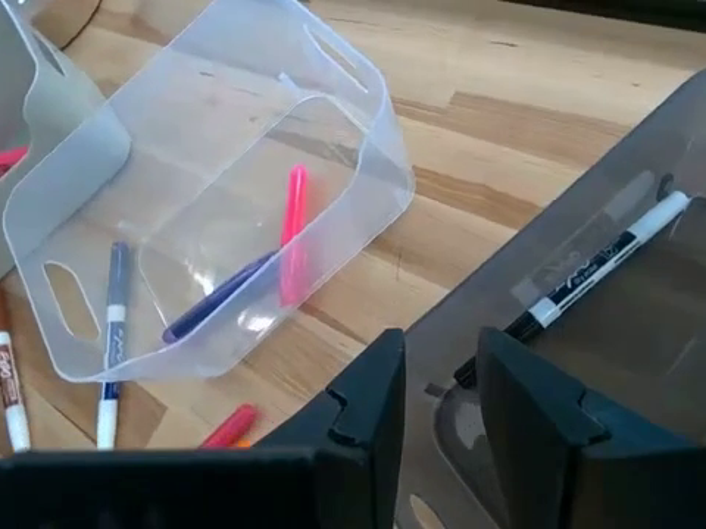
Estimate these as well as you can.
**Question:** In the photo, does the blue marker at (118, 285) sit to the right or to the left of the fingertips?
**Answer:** Left.

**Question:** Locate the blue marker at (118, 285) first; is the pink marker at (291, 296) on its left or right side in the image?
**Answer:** Right.

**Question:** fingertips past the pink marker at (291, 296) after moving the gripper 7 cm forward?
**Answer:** No.

